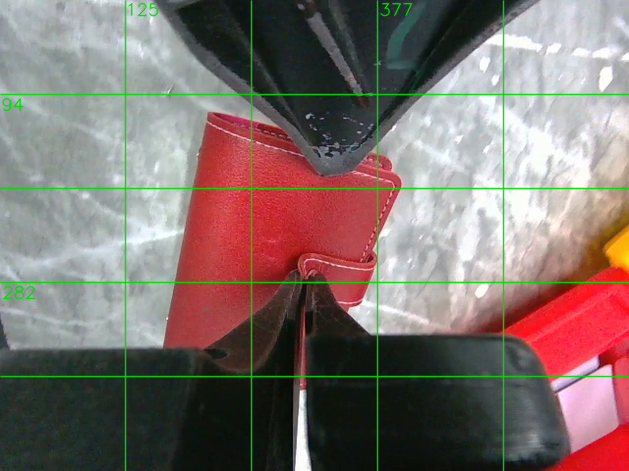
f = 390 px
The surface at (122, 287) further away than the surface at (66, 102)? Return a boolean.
True
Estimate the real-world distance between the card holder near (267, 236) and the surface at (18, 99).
~9.6 centimeters
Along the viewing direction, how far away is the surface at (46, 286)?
~15.7 centimeters
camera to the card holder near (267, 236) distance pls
~14.3 centimeters
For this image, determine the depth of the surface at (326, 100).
~9.9 centimeters
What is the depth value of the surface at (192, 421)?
~3.2 centimeters
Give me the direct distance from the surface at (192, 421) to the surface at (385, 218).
~12.4 centimeters
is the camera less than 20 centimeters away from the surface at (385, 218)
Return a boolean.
True
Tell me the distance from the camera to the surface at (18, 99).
~13.0 centimeters
